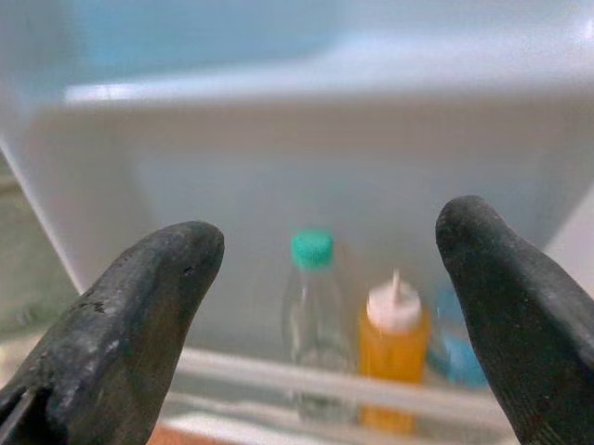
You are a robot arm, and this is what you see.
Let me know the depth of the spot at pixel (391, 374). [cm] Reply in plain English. From where the picture was taken, the spot at pixel (391, 374) is about 26.5cm away.
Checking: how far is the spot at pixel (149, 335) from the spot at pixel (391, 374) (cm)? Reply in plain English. Taking depth into account, the spot at pixel (149, 335) and the spot at pixel (391, 374) are 23.6cm apart.
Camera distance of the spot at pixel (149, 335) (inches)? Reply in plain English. Seen from the camera, the spot at pixel (149, 335) lies at a depth of 2.6in.
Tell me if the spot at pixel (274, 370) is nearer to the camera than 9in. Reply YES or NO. NO.
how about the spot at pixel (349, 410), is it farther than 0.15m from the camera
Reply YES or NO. YES.
